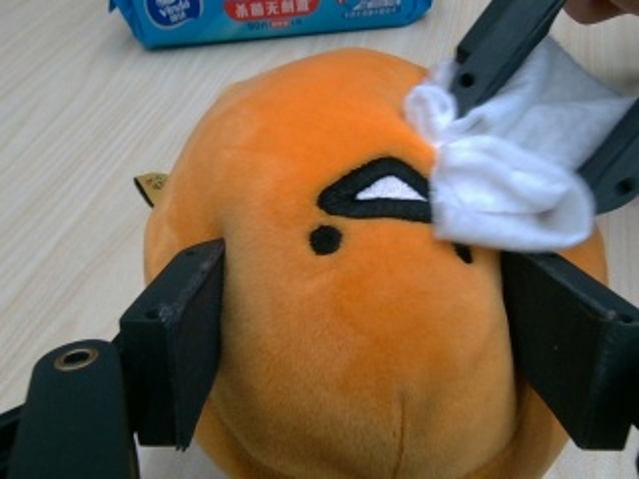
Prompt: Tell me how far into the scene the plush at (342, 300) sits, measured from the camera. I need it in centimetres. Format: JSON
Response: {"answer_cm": 7.4}

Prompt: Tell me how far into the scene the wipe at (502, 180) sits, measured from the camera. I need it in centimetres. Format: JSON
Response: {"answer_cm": 8.8}

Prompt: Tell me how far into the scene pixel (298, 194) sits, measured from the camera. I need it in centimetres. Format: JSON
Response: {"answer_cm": 8.1}

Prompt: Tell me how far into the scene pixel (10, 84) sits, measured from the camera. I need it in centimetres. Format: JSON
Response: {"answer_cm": 28.8}

